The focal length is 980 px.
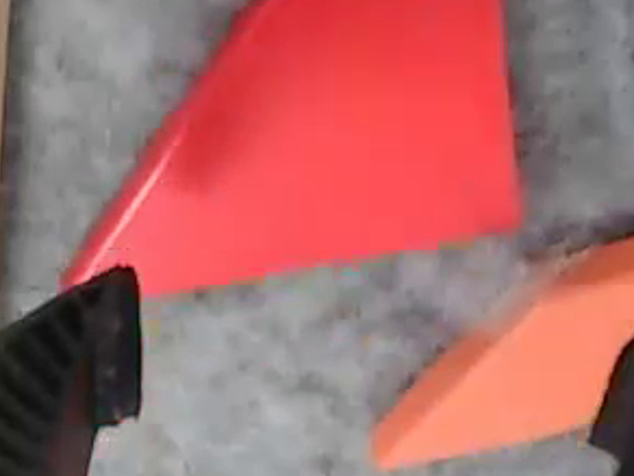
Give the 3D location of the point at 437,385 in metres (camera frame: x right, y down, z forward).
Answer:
(0.020, 0.025, 0.172)

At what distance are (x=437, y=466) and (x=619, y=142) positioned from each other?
7.6cm

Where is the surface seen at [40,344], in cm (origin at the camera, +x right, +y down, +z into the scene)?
(-3.0, 1.2, 10.7)

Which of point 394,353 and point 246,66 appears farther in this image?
point 394,353

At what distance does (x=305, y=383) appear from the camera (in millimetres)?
176

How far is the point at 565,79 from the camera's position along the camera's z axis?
0.454 feet

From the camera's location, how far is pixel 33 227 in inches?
5.94

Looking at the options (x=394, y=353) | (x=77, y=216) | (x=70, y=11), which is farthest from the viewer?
(x=394, y=353)

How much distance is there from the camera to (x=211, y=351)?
0.556ft

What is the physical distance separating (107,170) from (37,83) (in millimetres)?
18

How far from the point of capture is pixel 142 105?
0.137m

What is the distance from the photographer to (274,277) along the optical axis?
159mm

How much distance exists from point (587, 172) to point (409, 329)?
4.0 centimetres

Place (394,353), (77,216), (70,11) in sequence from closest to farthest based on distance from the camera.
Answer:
1. (70,11)
2. (77,216)
3. (394,353)

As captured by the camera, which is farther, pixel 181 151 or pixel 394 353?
pixel 394 353

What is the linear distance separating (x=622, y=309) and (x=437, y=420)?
0.120 ft

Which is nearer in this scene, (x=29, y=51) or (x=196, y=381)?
(x=29, y=51)

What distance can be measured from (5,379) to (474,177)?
0.074 metres

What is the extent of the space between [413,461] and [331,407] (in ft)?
0.057

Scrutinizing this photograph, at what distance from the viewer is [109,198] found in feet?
0.486

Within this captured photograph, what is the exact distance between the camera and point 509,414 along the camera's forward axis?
6.88 inches

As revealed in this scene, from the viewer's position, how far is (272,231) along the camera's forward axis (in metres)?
0.148

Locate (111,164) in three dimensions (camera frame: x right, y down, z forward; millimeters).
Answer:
(-31, -11, 143)
